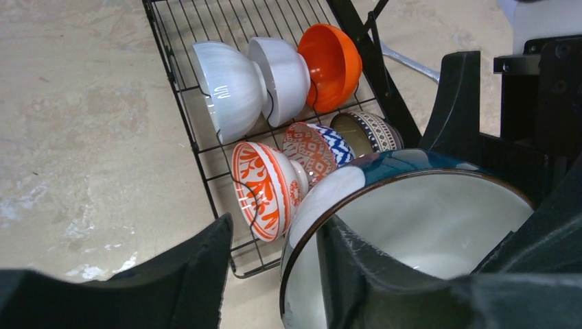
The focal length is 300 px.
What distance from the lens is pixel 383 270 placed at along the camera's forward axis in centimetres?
7.6

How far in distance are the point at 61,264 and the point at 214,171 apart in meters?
0.196

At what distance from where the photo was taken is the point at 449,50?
543 mm

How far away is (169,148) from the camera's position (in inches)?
15.18

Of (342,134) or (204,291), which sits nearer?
(204,291)

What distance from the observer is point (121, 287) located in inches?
2.04

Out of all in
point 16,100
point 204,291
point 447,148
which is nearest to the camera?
point 204,291

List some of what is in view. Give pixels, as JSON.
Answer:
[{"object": "rack", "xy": [177, 75]}, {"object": "orange floral bowl", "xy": [264, 185]}]

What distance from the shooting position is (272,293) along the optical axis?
0.363 m

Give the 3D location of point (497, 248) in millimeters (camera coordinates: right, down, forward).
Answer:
(77, 31, 111)

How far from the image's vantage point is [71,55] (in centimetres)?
39.2

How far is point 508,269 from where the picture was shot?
104 mm

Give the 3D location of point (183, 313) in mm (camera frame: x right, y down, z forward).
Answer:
(-29, 38, 75)

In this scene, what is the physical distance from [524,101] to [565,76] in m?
0.038

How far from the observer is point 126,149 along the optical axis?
0.374m

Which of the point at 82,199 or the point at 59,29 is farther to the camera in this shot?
the point at 59,29

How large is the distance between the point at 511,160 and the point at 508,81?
4.4 centimetres

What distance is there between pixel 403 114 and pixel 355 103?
73 millimetres
